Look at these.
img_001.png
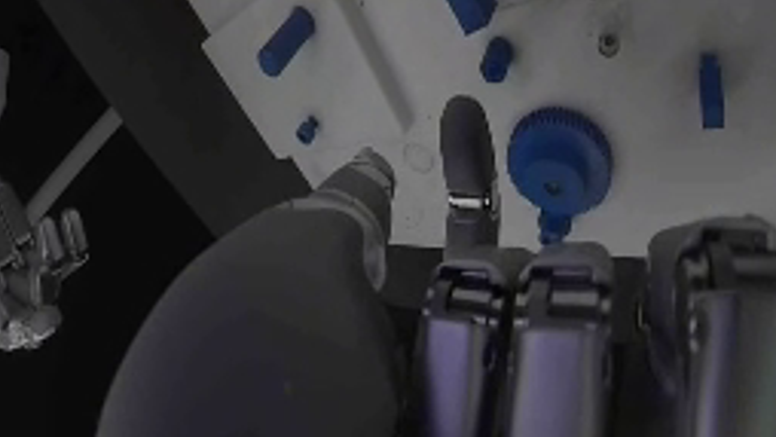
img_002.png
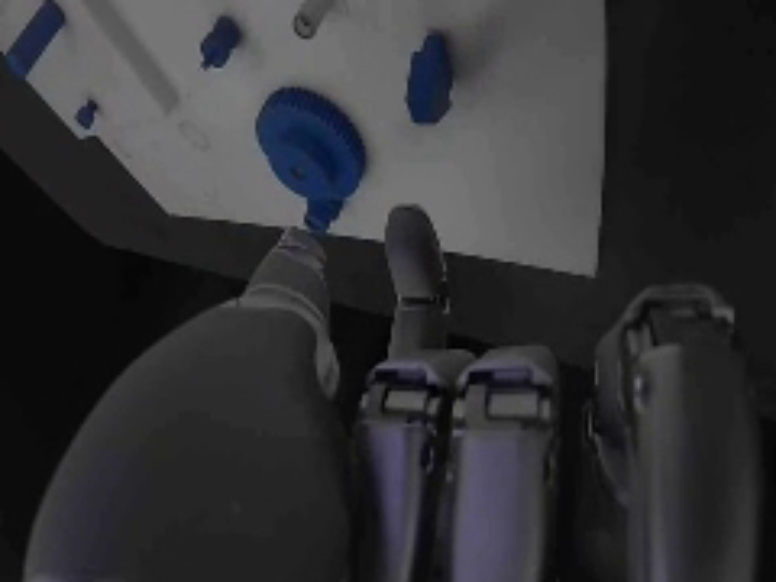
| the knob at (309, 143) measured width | 0.046 m |
